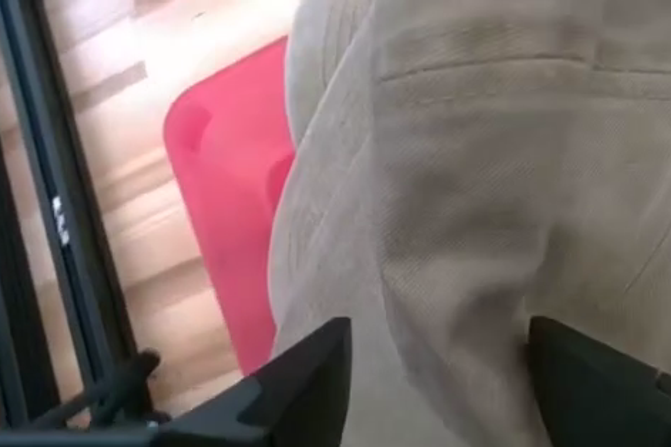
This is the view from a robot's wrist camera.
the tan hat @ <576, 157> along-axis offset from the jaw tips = 10 mm.
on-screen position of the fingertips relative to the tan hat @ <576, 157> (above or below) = Below.
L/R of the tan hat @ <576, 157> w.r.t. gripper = Right.
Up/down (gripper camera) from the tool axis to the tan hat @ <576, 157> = Up.
